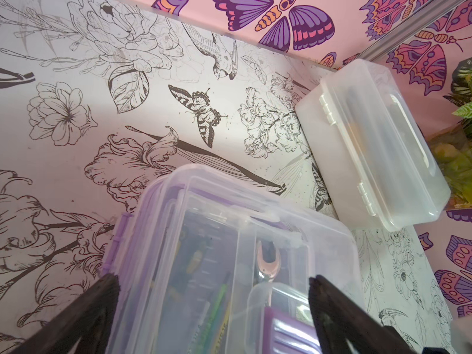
(1) Along the gripper's forward direction, how far do the fingertips have left to the lid at 402,187?
A) 2.6 inches
B) 4.4 inches
C) 7.5 inches
Solution: C)
(2) How far sideways must you move the gripper to be aligned with the lid at 402,187?
A) right by 10.9 inches
B) left by 10.9 inches
Solution: A)
